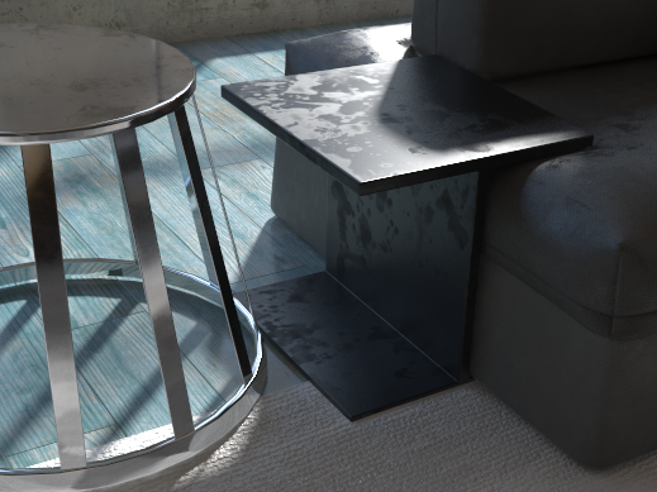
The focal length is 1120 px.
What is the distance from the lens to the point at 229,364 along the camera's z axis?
5.92 feet

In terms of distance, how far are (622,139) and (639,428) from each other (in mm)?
444

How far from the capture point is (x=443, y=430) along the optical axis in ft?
5.39

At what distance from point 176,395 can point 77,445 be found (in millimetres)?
145

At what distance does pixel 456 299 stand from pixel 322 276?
15.9 inches

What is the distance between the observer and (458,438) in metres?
1.63

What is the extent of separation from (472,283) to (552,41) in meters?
0.52

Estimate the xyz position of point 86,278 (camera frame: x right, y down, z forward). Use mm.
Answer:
(-427, 60, 2047)

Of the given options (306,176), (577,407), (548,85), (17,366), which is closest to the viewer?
(577,407)

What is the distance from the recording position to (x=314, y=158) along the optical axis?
62.3 inches

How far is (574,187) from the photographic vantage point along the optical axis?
5.06ft

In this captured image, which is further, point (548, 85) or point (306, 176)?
point (306, 176)

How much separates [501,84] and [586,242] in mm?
557

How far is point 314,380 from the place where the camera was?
5.73ft

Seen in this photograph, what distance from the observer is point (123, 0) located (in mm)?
3178

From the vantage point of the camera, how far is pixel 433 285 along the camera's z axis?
1751mm

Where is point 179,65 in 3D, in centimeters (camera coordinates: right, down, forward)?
(-20, -25, 161)

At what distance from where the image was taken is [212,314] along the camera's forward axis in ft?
6.38

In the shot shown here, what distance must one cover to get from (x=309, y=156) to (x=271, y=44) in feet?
5.84

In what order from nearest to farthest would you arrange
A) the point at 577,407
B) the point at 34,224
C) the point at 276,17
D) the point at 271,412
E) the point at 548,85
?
the point at 34,224, the point at 577,407, the point at 271,412, the point at 548,85, the point at 276,17

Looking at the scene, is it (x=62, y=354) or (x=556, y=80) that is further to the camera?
(x=556, y=80)

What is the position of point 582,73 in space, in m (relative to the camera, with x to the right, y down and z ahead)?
(0.46, -0.31, 2.01)

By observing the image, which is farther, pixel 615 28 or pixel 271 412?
pixel 615 28
